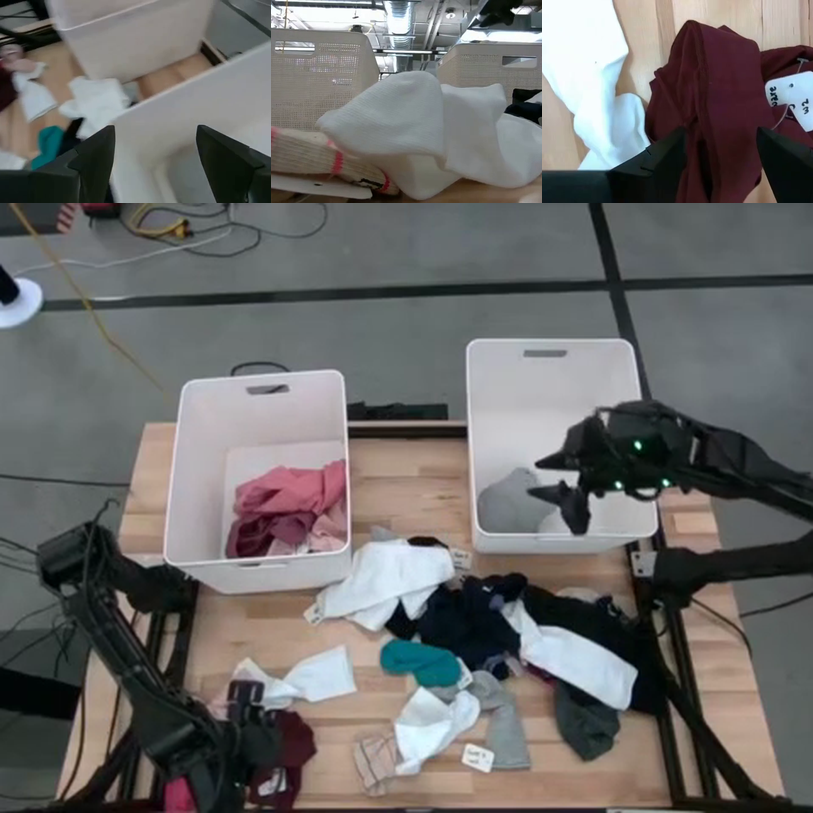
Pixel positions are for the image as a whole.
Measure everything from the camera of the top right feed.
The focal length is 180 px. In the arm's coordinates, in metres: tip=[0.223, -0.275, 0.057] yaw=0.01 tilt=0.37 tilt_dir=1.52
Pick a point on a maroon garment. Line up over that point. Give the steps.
Maroon garment: pixel (717, 96)
Going straight down, the gripper lands at: (718, 134)
Gap right in the image: about 0.000 m
Gap up in the image: about 0.023 m
Image right, in the arm's axes = (cos(yaw), sin(yaw)) = (cos(0.01), sin(0.01)) = (1.000, 0.010)
Image up, in the arm's axes = (-sin(yaw), cos(yaw)) = (-0.010, 1.000)
Move = gap right * image right + gap up * image up = 0.000 * (1.000, 0.010) + 0.023 * (-0.010, 1.000) = (0.000, 0.023) m
Target = tip + move = (0.223, -0.275) + (0.000, 0.023) = (0.223, -0.252) m
Distance to move = sqrt(0.000^2 + 0.023^2) = 0.023 m
Lined up before the move (within 0.02 m)? 0.023 >= 0.02, so no
